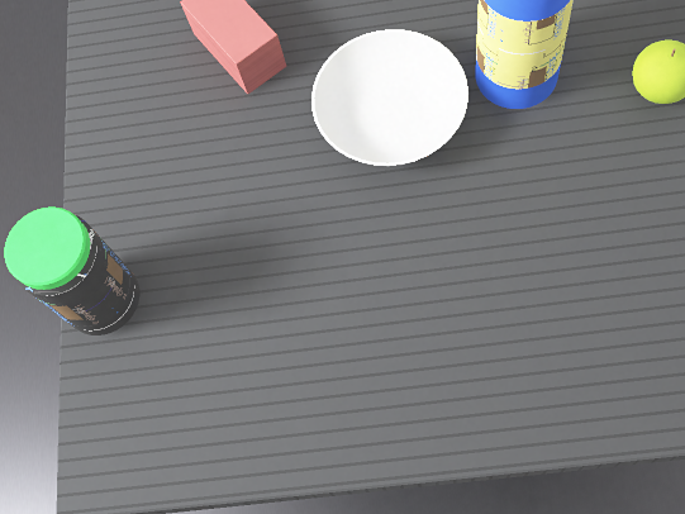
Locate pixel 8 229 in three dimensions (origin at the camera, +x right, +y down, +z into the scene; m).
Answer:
(-0.644, -0.052, 1.759)

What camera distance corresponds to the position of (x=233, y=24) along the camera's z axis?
0.990 meters

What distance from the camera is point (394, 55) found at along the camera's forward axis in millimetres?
1002

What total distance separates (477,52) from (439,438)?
0.393m

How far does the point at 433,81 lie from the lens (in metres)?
0.992

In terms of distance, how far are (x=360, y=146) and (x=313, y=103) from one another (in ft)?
0.220

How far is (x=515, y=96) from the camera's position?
3.154 feet

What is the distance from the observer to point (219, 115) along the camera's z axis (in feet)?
3.353

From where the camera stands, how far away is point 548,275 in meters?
0.912

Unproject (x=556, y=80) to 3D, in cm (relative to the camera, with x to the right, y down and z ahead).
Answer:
(22.6, -18.7, 97.6)

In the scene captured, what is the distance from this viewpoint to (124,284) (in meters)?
0.903

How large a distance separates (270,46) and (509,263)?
0.344 meters

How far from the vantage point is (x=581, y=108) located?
3.201 ft

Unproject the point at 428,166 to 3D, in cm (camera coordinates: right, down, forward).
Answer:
(9.1, -9.5, 97.0)

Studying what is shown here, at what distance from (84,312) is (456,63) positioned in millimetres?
454

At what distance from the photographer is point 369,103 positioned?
100.2cm
